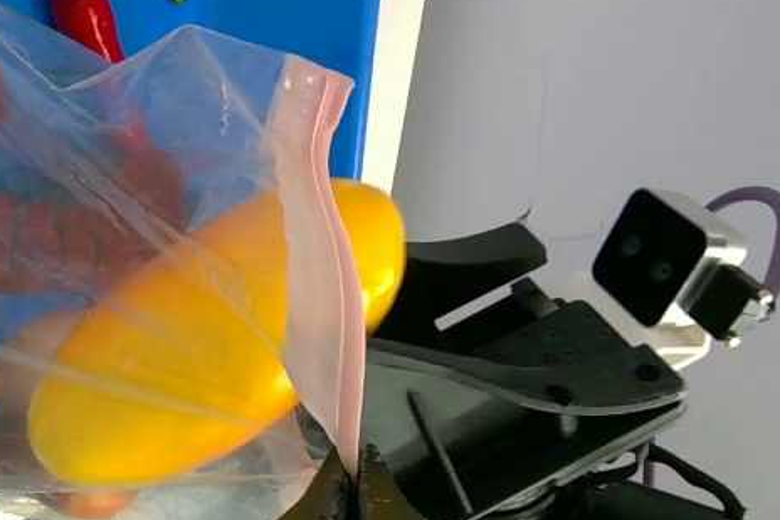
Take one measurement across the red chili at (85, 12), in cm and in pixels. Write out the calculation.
True span ≈ 3.3 cm
Endpoints: (53, 21), (111, 6)
Span in the image = √((111 - 53)² + (21 - 6)²) = 60 px
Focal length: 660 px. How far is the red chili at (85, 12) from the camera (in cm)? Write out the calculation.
Depth = focal length · true span / span in the image = 660 · 3.3 / 60 = 36.3 cm
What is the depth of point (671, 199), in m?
0.248
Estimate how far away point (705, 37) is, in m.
0.713
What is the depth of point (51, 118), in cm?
24.8
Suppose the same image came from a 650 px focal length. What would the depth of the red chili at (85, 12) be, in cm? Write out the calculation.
Depth = focal length · true span / span in the image = 650 · 3.3 / 60 = 35.8 cm
